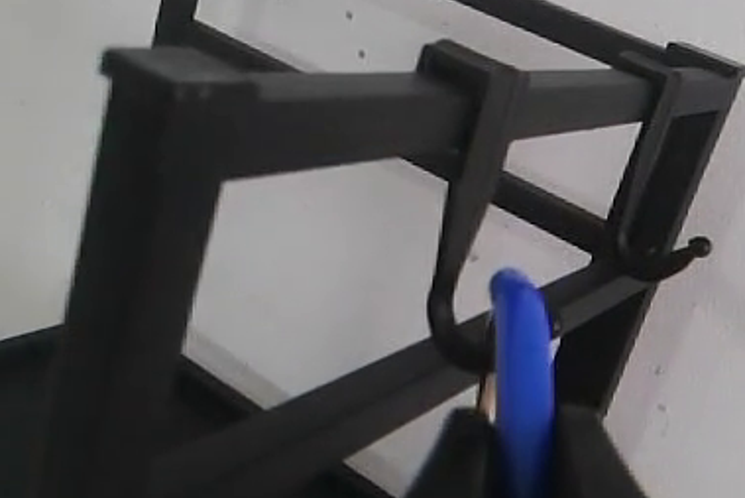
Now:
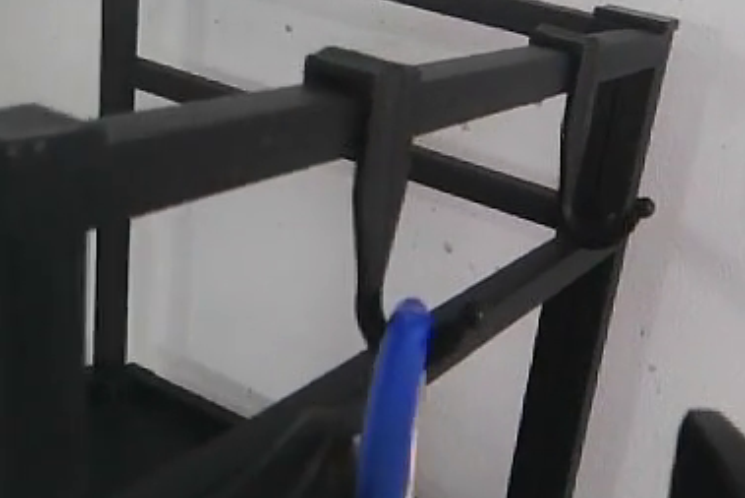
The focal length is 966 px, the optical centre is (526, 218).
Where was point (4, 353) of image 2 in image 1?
[123, 291]
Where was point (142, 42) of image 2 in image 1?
[201, 6]
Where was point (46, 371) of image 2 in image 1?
[157, 315]
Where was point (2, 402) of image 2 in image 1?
[110, 340]
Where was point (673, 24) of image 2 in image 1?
[743, 71]
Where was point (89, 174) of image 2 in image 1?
[237, 127]
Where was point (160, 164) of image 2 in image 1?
[297, 128]
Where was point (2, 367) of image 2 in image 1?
[118, 305]
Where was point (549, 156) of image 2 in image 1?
[596, 183]
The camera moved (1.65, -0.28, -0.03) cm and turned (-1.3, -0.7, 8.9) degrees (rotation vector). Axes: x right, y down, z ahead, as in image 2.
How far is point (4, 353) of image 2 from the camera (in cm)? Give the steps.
In image 1: (123, 291)
Lens distortion: small
With the camera's turn undone = (123, 291) rotated by (1.3, 0.7, -8.9) degrees = (152, 329)
Parallax in x = 152 - 4 = 148 px
Pixels from centre = 152 - 526 = -374 px
Depth = (focal length · move right - pixels from centre · move ahead) / parallax = (966 · 1.65 - (-374) · (-0.03)) / 148 = (1593.9 - 11.22) / 148 = 1582.68 / 148 = 10.7 cm
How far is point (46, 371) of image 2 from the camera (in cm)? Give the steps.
In image 1: (157, 315)
Lens distortion: small
With the camera's turn undone = (157, 315) rotated by (1.3, 0.7, -8.9) degrees = (189, 347)
Parallax in x = 189 - 46 = 143 px
Pixels from centre = 189 - 526 = -337 px
Depth = (focal length · move right - pixels from centre · move ahead) / parallax = (966 · 1.65 - (-337) · (-0.03)) / 143 = (1593.9 - 10.11) / 143 = 1583.79 / 143 = 11.1 cm
